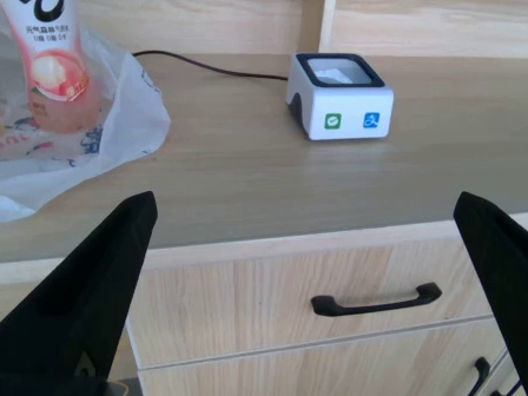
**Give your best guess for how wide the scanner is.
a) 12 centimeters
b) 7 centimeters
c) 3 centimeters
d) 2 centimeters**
a

